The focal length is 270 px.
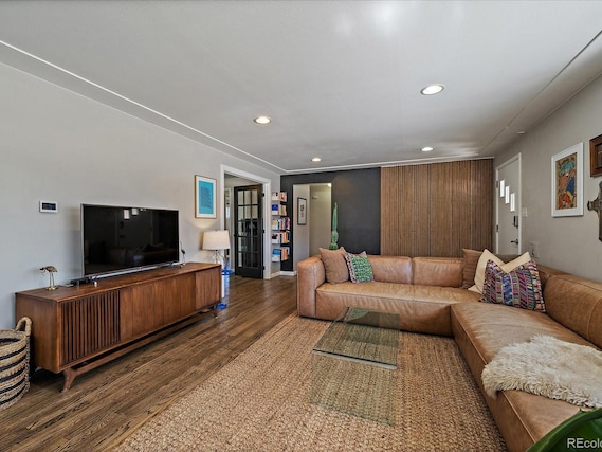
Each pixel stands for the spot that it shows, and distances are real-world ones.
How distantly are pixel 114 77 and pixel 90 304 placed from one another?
5.70 ft

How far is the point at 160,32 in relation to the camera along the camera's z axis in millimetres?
1605

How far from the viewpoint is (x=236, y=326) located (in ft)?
10.1

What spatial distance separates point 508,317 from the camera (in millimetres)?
2152

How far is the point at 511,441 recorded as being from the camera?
1.28m

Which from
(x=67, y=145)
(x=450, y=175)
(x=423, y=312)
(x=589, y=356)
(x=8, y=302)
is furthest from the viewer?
(x=450, y=175)

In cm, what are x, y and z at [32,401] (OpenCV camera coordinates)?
(-178, 116, 178)

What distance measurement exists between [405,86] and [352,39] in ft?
2.56

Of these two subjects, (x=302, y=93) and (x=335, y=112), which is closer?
(x=302, y=93)

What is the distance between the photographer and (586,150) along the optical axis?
2.21 metres

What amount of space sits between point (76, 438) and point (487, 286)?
329 centimetres

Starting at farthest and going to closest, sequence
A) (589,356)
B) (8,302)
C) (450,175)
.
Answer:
(450,175) > (8,302) > (589,356)

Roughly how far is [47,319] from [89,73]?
180 centimetres

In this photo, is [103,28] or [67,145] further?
[67,145]

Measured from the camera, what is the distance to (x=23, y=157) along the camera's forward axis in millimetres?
2031

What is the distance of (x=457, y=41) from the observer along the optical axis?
1.72m

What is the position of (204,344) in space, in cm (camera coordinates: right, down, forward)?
(-94, 115, 262)

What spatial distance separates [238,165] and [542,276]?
4107 mm

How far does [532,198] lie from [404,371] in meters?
2.51

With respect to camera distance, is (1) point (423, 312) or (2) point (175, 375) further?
(1) point (423, 312)

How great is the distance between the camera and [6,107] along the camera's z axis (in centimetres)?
194

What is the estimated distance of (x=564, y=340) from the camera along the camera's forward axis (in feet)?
5.74

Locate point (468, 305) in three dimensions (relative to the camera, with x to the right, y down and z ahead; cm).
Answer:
(153, 73, 252)
